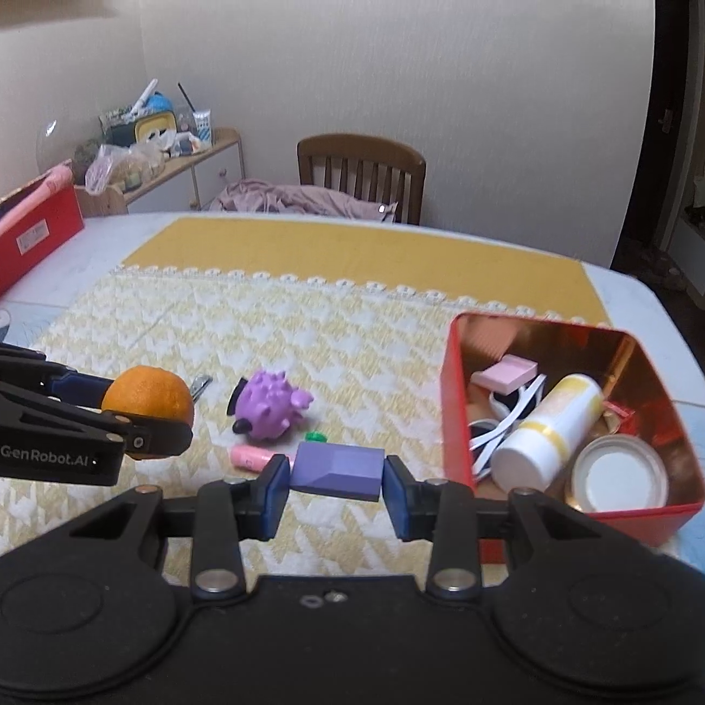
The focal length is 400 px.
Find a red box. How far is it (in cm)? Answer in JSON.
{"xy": [564, 348], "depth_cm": 32.5}
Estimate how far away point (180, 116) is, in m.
1.00
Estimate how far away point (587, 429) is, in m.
0.25
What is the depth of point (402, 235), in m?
0.56
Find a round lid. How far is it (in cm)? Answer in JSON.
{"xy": [618, 473], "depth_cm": 22.7}
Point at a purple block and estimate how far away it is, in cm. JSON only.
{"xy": [323, 468], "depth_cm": 14.0}
